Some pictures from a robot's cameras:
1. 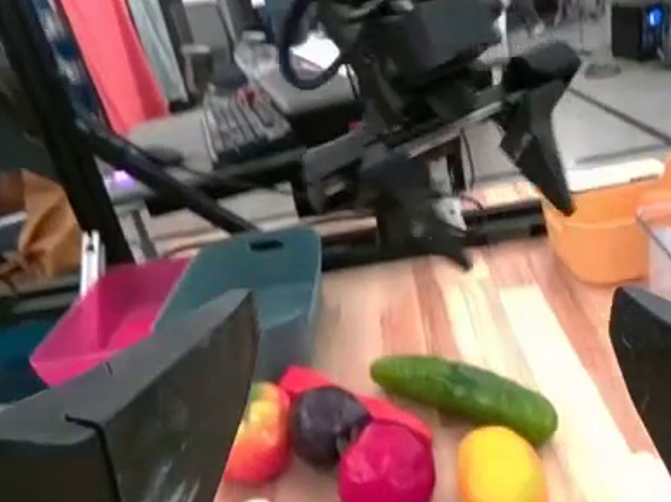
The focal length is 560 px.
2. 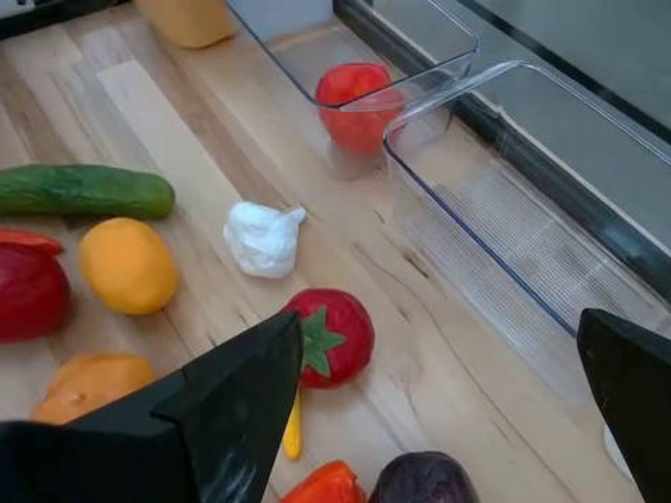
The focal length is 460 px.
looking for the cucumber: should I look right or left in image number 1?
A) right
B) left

A)

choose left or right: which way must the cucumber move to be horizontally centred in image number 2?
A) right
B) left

A)

